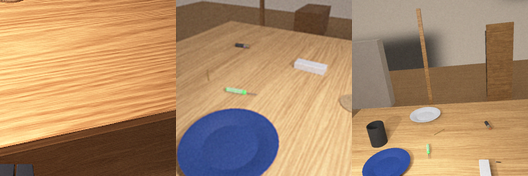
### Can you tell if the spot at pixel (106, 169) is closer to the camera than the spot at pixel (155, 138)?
Yes.

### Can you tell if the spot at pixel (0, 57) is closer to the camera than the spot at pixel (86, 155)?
Yes.

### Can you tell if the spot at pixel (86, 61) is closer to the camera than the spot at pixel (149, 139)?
Yes.

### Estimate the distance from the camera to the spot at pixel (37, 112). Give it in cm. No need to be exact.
29

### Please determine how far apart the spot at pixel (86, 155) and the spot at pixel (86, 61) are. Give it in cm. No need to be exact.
83

